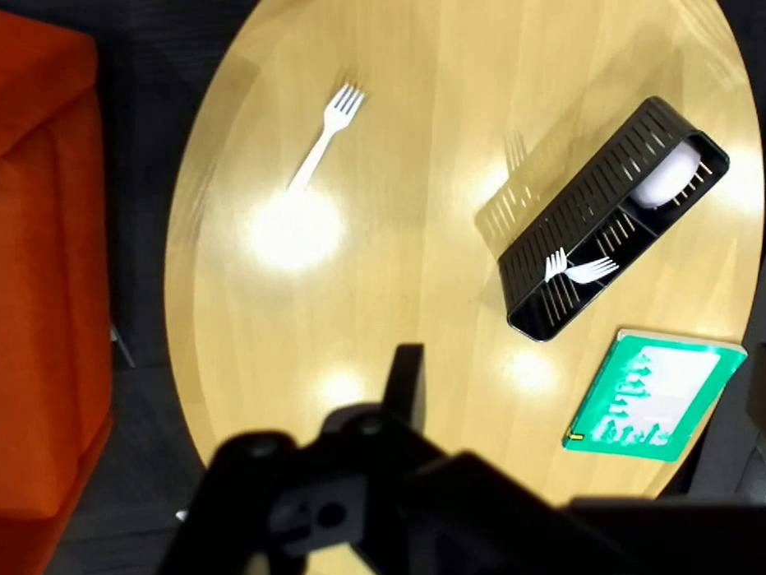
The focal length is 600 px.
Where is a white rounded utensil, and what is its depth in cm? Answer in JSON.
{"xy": [667, 176], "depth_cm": 57.3}
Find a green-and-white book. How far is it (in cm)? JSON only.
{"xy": [655, 397], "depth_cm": 88.4}
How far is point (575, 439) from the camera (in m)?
0.92
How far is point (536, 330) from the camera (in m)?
0.68
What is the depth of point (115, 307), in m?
1.24
